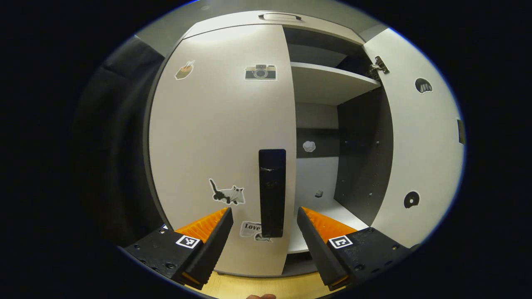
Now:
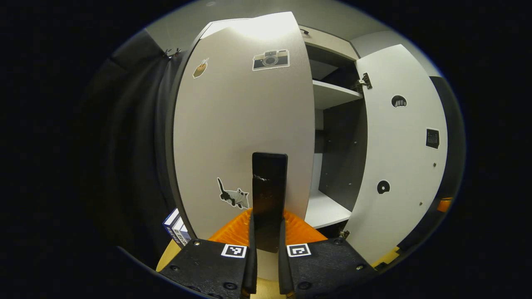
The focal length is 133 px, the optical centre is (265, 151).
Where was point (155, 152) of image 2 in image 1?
hidden
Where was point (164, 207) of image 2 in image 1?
hidden
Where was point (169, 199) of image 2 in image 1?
hidden
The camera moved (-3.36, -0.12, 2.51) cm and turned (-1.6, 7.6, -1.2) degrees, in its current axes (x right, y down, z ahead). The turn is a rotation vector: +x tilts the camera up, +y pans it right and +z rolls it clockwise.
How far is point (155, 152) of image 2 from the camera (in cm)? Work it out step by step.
Same point in image 1: hidden, so can't triangulate
Estimated depth ≈ 53.3 cm
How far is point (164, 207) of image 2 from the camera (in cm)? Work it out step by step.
Same point in image 1: hidden, so can't triangulate
Estimated depth ≈ 55.9 cm
